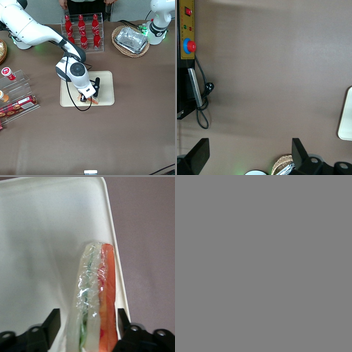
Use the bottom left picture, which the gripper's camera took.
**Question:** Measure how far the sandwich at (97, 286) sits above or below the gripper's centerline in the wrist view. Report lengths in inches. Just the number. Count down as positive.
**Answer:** -1.3

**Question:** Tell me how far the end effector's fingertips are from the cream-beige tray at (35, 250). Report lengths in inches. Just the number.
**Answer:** 5.1

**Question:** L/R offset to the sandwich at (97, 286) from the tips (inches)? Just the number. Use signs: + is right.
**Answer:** +0.3

